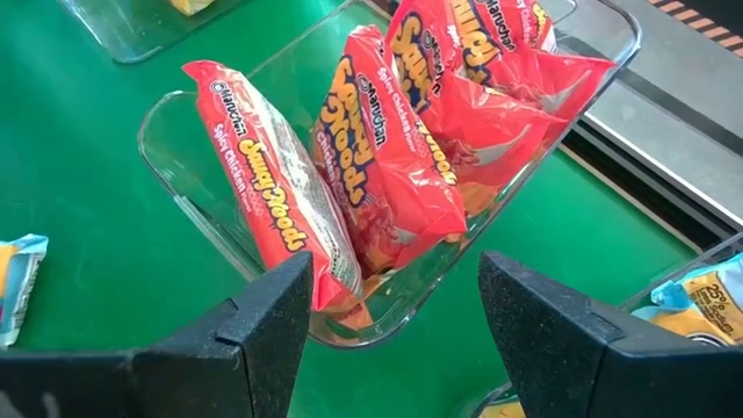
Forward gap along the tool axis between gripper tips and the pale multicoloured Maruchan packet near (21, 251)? 141 mm.
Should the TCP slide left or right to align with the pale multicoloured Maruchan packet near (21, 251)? Left.
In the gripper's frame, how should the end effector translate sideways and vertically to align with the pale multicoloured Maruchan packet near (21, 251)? Left: 258 mm, then down: 66 mm.
